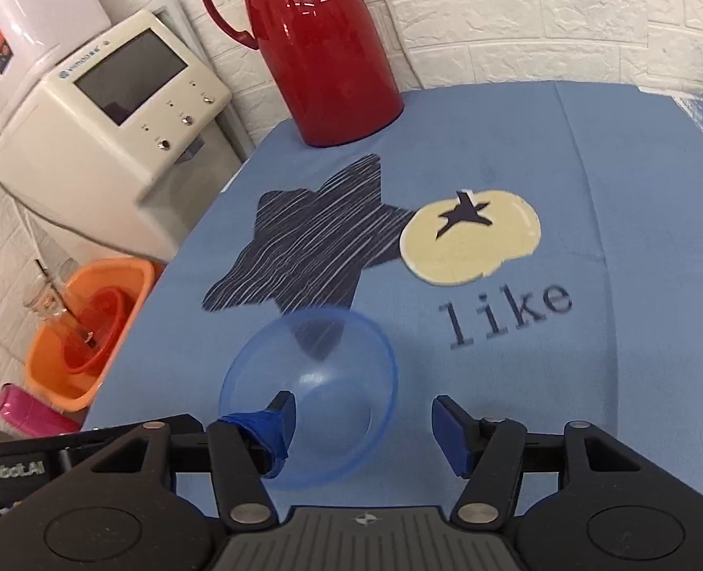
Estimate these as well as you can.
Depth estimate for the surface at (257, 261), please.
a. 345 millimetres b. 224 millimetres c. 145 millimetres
a.

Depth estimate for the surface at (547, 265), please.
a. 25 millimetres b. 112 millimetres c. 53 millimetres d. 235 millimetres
d.

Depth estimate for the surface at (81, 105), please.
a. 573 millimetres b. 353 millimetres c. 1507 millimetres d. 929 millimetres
b.

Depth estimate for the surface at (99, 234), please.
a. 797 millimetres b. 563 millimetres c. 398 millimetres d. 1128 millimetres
b.

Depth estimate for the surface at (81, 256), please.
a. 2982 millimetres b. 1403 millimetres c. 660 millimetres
c.

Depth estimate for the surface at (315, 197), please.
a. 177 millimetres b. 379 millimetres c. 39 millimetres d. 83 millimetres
b.

